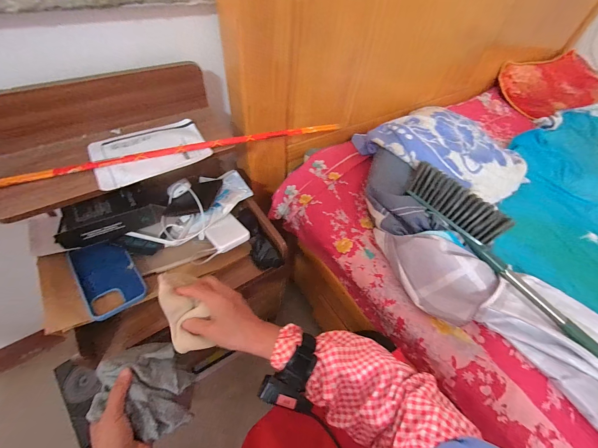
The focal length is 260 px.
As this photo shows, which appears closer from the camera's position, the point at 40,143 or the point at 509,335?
the point at 40,143

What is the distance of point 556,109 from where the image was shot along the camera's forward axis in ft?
3.29

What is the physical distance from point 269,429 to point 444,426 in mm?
412

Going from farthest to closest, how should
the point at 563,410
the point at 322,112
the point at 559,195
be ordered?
the point at 559,195
the point at 322,112
the point at 563,410

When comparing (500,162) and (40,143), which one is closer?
(40,143)

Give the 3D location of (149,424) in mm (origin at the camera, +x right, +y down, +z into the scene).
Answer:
(-192, 257, 329)

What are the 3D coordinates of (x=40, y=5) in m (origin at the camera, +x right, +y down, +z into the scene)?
(-0.329, -0.278, 0.326)

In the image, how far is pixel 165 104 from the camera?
476 millimetres

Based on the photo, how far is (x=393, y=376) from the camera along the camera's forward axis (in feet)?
1.05

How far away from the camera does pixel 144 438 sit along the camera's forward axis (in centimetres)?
31.9

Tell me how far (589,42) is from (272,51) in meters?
1.74

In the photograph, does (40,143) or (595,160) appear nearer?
(40,143)

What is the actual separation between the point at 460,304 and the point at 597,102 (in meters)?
1.34

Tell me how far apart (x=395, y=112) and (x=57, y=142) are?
2.780 ft

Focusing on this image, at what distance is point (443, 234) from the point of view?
492mm

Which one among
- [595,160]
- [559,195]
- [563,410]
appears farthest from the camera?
[595,160]

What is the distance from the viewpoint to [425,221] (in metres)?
0.52

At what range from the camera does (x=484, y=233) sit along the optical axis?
0.50m

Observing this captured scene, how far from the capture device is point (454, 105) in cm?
97.3

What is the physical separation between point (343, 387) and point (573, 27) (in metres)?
1.82

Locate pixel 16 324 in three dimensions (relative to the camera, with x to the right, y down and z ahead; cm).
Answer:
(-84.0, 29.8, 76.2)

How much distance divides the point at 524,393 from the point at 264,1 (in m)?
0.73

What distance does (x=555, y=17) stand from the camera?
96.5 cm
